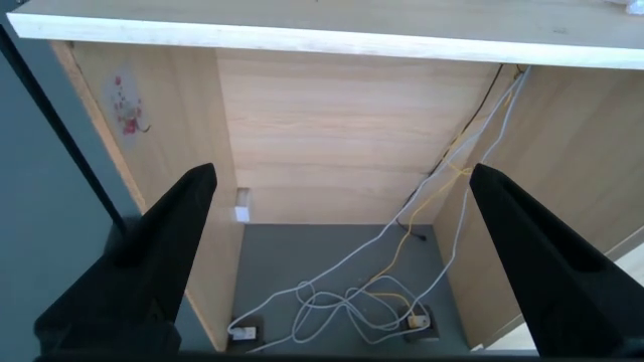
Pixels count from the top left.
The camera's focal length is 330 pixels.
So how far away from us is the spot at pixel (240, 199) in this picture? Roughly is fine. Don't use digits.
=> forty-two inches
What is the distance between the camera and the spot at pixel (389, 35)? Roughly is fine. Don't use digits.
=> eleven inches
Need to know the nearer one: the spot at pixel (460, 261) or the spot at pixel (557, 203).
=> the spot at pixel (557, 203)
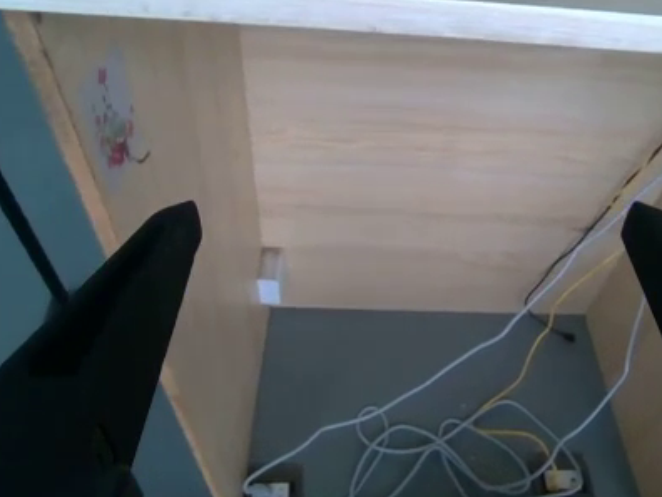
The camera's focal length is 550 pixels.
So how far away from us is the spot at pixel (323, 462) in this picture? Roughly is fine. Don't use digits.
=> forty-one inches
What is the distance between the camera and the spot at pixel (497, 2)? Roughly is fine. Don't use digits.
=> ten inches
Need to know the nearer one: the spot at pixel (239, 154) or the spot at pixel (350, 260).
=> the spot at pixel (239, 154)
